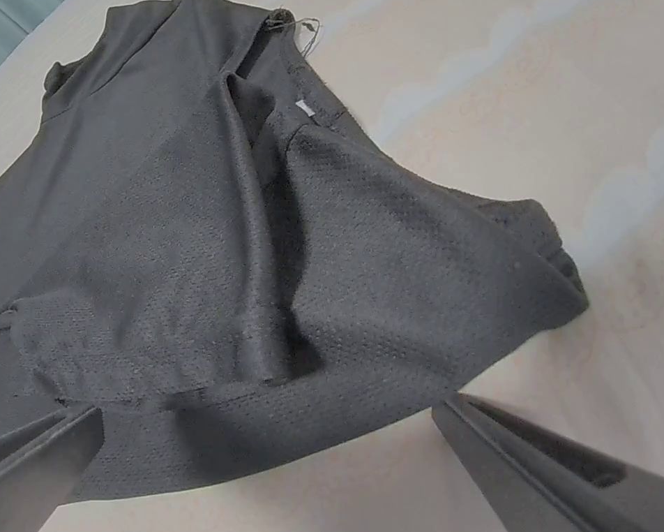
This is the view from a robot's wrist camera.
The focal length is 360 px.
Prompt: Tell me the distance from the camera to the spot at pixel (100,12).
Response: approx. 38.8 centimetres

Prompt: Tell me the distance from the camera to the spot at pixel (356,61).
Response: approx. 14.8 centimetres

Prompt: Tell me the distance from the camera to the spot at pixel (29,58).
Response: approx. 50.9 centimetres

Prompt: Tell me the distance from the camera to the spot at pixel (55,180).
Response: approx. 20.7 centimetres

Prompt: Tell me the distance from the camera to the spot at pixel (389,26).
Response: approx. 15.0 centimetres

